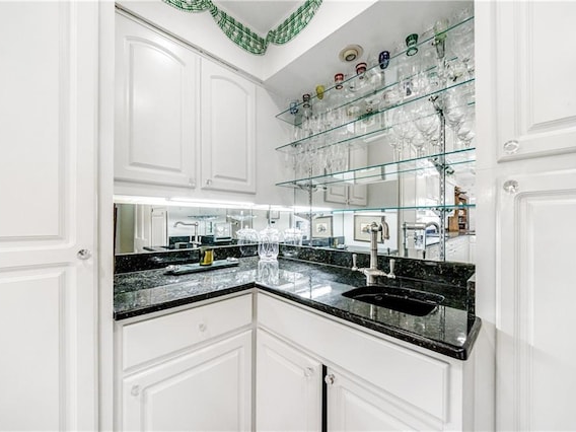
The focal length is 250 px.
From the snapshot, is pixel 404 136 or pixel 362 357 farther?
pixel 404 136

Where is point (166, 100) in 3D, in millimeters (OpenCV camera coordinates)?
(-653, -619, 1316)

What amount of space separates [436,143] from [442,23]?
542mm

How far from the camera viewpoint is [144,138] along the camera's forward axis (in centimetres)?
125

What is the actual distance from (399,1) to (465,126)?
2.10 ft

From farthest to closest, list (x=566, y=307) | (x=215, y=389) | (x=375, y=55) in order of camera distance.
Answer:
(x=375, y=55) > (x=215, y=389) > (x=566, y=307)

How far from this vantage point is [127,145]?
47.1 inches

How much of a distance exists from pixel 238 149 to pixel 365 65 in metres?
0.92

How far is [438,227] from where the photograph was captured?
1.21 metres

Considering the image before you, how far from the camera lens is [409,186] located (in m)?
1.38

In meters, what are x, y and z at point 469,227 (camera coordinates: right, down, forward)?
(0.82, 0.05, 1.13)

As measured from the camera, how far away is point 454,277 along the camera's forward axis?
1.13m

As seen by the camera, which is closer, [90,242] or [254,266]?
[90,242]

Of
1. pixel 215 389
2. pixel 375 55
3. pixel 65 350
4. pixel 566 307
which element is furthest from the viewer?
pixel 375 55

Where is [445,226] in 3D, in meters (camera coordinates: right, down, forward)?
(0.75, 0.05, 1.19)

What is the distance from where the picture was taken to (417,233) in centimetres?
131

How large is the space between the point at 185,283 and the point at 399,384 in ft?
3.23

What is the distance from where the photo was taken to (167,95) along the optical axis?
1320 millimetres

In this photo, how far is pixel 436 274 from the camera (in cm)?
119

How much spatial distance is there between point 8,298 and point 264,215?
1519mm

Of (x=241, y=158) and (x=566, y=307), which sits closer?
(x=566, y=307)

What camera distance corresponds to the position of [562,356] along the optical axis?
643 millimetres

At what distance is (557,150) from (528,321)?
1.52 feet
